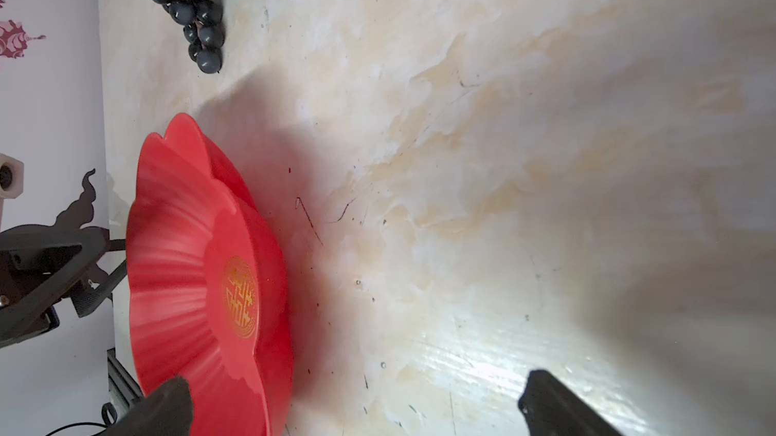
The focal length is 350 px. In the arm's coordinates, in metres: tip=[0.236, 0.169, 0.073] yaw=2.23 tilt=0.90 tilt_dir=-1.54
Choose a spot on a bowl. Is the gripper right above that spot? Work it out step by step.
Bowl: at (177, 249)
Spot straight below the gripper: (473, 335)
Gap right in the image ~ -0.240 m
Gap up in the image ~ 0.014 m
Image right, in the arm's axes = (cos(yaw), sin(yaw)) = (cos(2.23), sin(2.23)) = (-0.612, 0.790)
Image up, in the arm's axes = (-sin(yaw), cos(yaw)) = (-0.790, -0.612)
Move = gap right * image right + gap up * image up = -0.240 * (-0.612, 0.790) + 0.014 * (-0.790, -0.612) = (0.136, -0.198) m
Goal = tip + move = (0.236, 0.169) + (0.136, -0.198) = (0.372, -0.029) m
Length of the move = sqrt(0.136**2 + (-0.198)**2) = 0.240 m
Lined up (within 0.02 m)? 0.240 >= 0.02, so no
